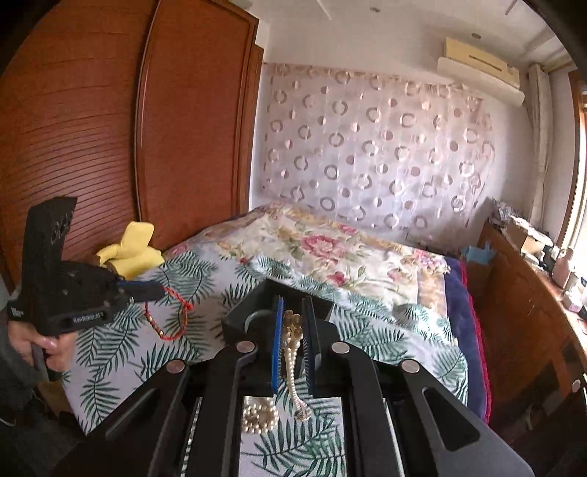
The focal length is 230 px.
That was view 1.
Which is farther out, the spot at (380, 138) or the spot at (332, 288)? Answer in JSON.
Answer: {"value": "spot at (380, 138)"}
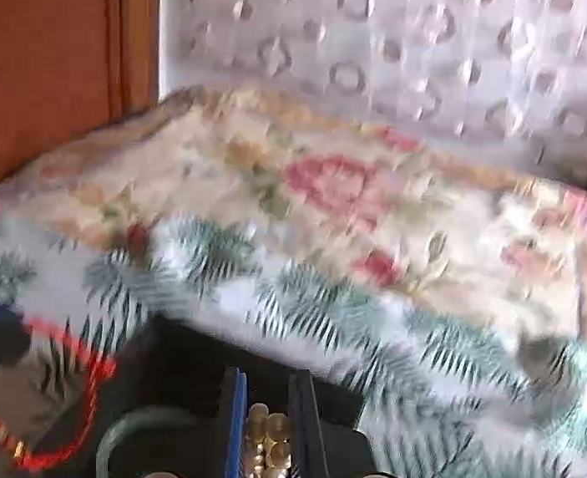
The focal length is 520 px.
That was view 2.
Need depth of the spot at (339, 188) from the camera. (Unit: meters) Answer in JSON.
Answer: {"value_m": 1.12}
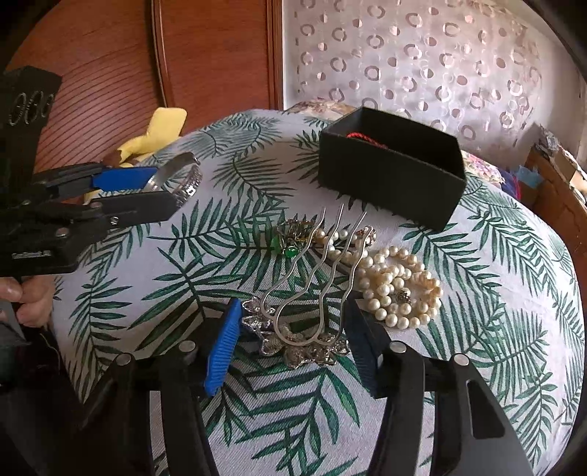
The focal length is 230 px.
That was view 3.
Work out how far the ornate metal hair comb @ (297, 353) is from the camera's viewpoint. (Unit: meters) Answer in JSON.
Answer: {"value_m": 0.11}
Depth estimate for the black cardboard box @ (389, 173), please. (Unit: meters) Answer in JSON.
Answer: {"value_m": 0.16}
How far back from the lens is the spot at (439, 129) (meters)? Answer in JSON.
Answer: {"value_m": 1.46}
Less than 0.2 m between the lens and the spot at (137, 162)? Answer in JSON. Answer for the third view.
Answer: {"value": false}
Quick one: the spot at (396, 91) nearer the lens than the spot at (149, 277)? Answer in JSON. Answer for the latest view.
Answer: {"value": false}
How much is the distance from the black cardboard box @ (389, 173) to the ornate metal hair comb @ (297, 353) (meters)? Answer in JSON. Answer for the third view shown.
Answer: {"value_m": 0.15}
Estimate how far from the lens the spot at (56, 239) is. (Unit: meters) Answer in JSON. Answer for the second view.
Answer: {"value_m": 0.42}
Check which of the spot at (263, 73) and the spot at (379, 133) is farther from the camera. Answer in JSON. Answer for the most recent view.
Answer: {"value": "spot at (263, 73)"}
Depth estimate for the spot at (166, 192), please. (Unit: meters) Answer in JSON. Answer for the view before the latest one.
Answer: {"value_m": 0.98}
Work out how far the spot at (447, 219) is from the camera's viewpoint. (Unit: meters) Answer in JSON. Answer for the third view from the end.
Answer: {"value_m": 1.71}
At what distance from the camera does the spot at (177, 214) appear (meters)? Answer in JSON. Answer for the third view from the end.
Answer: {"value_m": 1.06}
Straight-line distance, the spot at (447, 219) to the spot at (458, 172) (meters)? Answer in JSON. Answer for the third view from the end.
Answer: {"value_m": 0.44}
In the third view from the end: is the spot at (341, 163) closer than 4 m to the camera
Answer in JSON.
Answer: {"value": true}
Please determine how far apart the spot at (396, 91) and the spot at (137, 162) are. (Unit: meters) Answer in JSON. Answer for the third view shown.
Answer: {"value_m": 1.97}
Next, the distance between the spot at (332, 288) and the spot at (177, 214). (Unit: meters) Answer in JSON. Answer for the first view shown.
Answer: {"value_m": 0.85}
